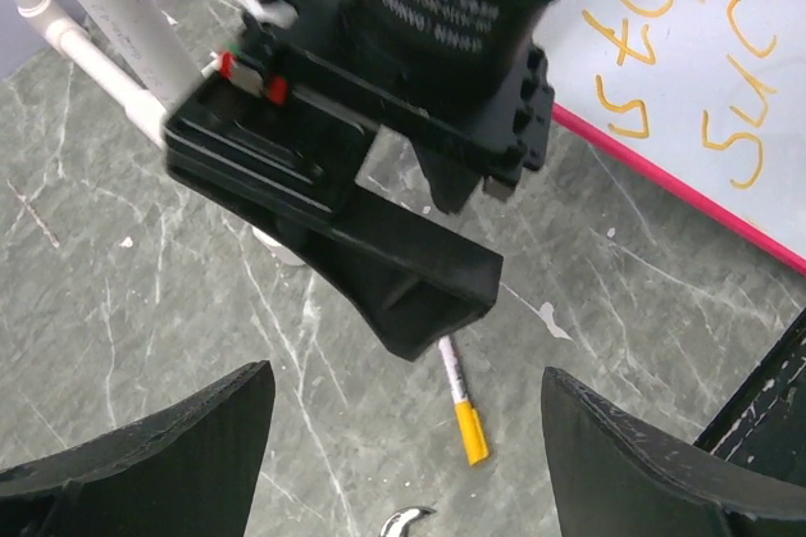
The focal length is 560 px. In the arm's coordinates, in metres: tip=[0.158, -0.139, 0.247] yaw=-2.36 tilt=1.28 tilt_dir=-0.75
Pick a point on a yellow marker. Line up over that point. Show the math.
Yellow marker: at (477, 449)
Where the gripper would land: (464, 471)
Offset right in the image ≈ 0.009 m
Offset up in the image ≈ 0.013 m
Image right, in the arm's axes = (cos(yaw), sin(yaw)) = (cos(-2.36), sin(-2.36)) = (-0.710, -0.704)
Image up, in the arm's axes = (-sin(yaw), cos(yaw)) = (0.704, -0.710)
Move = offset right × image right + offset up × image up = 0.009 × (-0.710, -0.704) + 0.013 × (0.704, -0.710) = (0.003, -0.016) m
Goal = tip + move = (0.158, -0.139) + (0.003, -0.016) = (0.161, -0.155) m
Distance to move = √(0.003² + (-0.016)²) = 0.016 m
Lined up before the move (within 0.02 m)? 0.016 < 0.02, so yes
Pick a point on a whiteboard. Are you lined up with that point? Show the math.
Whiteboard: at (723, 90)
Where the gripper would land: (464, 471)
Offset right in the image ≈ 0.162 m
Offset up in the image ≈ 0.203 m
Image right, in the arm's axes = (cos(yaw), sin(yaw)) = (cos(-2.36), sin(-2.36)) = (-0.710, -0.704)
Image up, in the arm's axes = (-sin(yaw), cos(yaw)) = (0.704, -0.710)
Move = offset right × image right + offset up × image up = 0.162 × (-0.710, -0.704) + 0.203 × (0.704, -0.710) = (0.028, -0.258) m
Goal = tip + move = (0.158, -0.139) + (0.028, -0.258) = (0.186, -0.397) m
Distance to move = √(0.028² + (-0.258)²) = 0.260 m
Lined up (within 0.02 m)? 0.260 ≥ 0.02, so no
